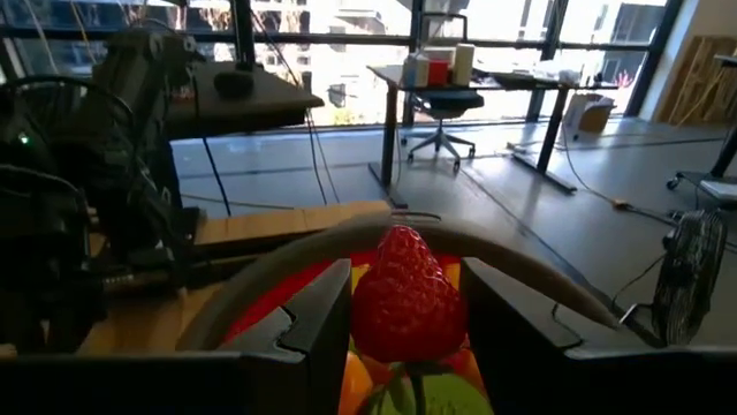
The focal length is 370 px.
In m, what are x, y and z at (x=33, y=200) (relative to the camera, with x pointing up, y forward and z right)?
(0.005, 0.272, -0.252)

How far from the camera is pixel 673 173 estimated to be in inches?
126.28

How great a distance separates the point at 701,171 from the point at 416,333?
4325 millimetres

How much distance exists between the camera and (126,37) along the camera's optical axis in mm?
468

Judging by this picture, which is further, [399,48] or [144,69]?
[399,48]

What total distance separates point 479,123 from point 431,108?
1.340 metres

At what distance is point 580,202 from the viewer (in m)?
2.667

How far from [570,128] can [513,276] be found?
4.153 meters

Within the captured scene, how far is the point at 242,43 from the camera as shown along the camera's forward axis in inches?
45.49

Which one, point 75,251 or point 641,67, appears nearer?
point 75,251

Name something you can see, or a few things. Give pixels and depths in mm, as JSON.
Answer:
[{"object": "red strawberry", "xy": [401, 302], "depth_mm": 86}]

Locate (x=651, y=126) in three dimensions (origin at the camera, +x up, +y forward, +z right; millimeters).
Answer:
(982, 4481, 3327)

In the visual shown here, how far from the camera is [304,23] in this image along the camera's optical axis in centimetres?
318.6

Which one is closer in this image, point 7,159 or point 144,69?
point 7,159

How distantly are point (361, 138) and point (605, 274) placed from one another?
2.348 metres

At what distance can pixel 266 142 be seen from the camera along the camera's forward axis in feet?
11.087

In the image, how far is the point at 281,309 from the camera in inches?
2.88

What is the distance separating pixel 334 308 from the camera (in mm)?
76
